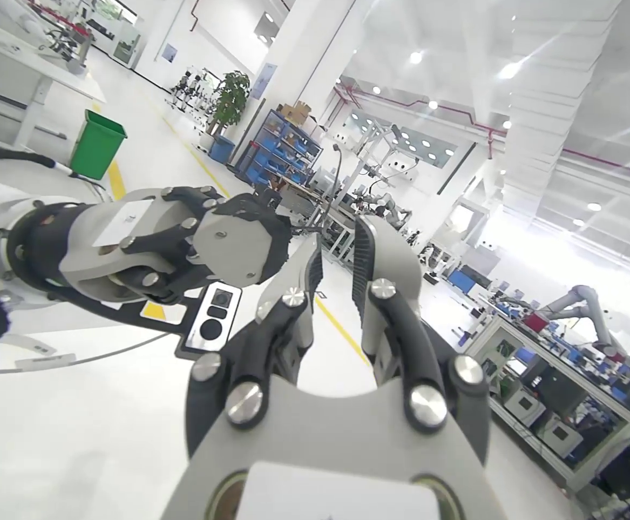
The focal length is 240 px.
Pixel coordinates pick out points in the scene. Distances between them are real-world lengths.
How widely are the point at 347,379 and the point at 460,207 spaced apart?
6.17 meters

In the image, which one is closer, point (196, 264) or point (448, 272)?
point (196, 264)

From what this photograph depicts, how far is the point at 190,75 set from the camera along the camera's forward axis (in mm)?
5878

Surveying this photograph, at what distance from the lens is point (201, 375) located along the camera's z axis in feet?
0.24

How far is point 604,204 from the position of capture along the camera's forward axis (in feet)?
14.10

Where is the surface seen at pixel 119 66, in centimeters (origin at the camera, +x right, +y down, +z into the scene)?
(-450.2, -450.3, 556.4)

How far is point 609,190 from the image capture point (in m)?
3.94

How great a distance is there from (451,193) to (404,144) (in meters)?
1.89

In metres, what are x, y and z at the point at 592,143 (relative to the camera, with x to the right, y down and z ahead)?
(4.920, -2.047, 3.580)

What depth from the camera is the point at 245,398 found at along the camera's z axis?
0.06 meters

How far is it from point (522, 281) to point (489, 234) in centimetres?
136.8

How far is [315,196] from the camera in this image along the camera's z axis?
4.17m

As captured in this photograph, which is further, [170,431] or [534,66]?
[534,66]

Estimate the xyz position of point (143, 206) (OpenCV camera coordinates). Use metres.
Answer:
(-0.111, -0.037, 0.166)

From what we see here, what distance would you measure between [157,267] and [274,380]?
0.11 m

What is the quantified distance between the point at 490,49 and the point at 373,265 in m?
5.55

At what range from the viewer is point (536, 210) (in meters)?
5.29

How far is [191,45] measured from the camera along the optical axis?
18.931 feet

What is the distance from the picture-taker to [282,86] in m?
4.46

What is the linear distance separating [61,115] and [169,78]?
467.6 centimetres

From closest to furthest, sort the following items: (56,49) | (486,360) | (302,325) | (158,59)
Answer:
(302,325) → (56,49) → (486,360) → (158,59)

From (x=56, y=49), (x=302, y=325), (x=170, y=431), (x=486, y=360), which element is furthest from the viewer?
(x=486, y=360)

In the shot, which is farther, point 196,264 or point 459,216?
point 459,216
